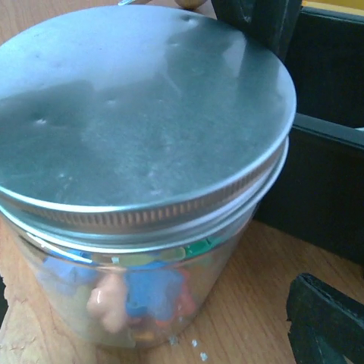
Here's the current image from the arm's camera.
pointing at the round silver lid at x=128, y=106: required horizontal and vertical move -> Left: 0.005 meters; up: 0.058 meters
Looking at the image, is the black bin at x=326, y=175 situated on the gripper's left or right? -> Right
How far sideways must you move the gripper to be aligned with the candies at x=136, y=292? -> Left: 0.003 meters
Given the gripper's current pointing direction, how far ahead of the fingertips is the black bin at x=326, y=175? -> 0.041 meters
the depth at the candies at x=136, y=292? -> 0.082 meters
